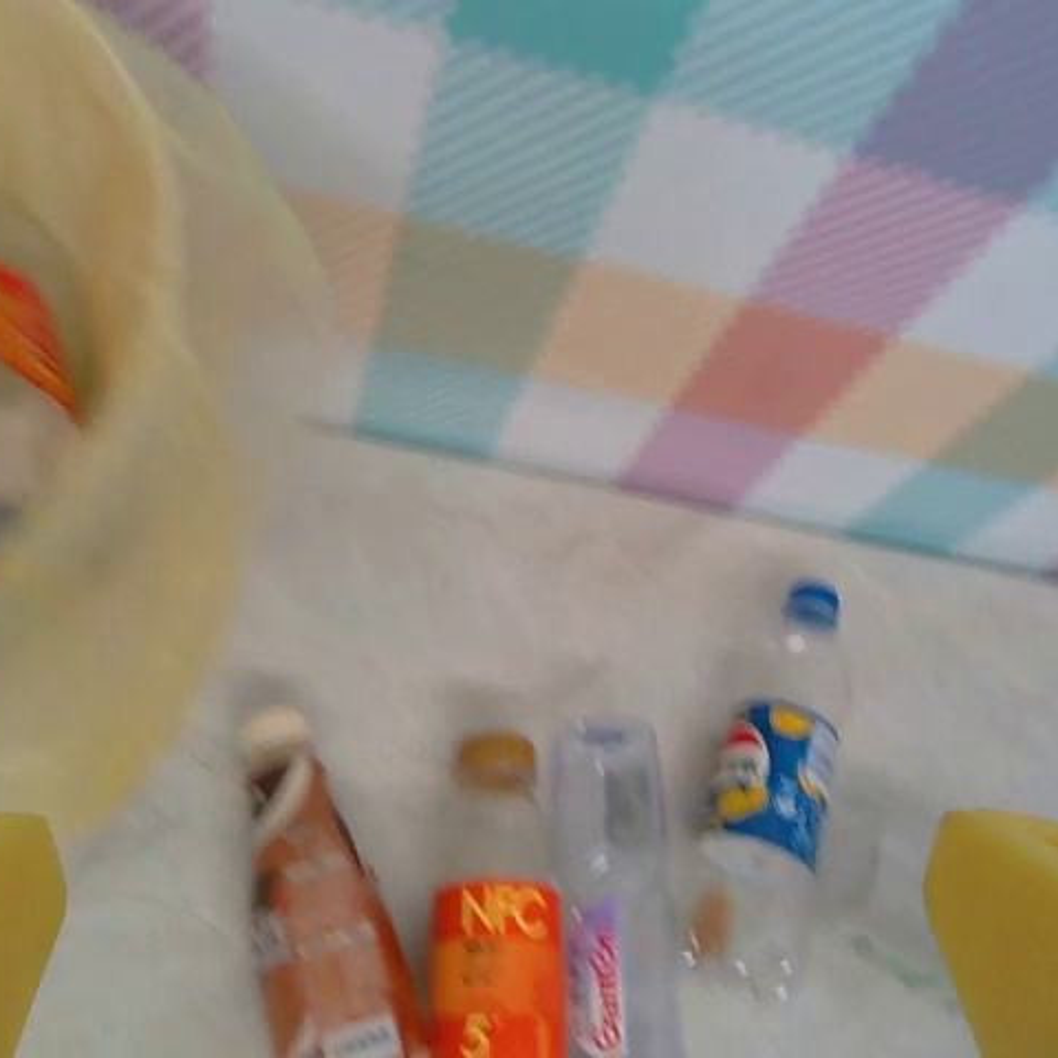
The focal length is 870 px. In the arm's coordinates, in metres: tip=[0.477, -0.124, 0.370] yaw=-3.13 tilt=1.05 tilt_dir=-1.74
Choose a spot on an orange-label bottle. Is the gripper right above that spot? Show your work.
Orange-label bottle: pixel (494, 959)
Where the gripper would land: (263, 1026)
Gap right in the image ~ 0.088 m
Gap up in the image ~ 0.023 m
Image right, in the arm's axes = (cos(yaw), sin(yaw)) = (cos(-3.13), sin(-3.13)) = (-1.000, -0.012)
Image up, in the arm's axes = (-sin(yaw), cos(yaw)) = (0.012, -1.000)
Move = gap right * image right + gap up * image up = 0.088 * (-1.000, -0.012) + 0.023 * (0.012, -1.000) = (-0.088, -0.024) m
Goal = tip + move = (0.477, -0.124) + (-0.088, -0.024) = (0.389, -0.148) m
Length of the move = sqrt((-0.088)**2 + (-0.024)**2) = 0.091 m
Lined up (within 0.02 m)? 0.091 >= 0.02, so no
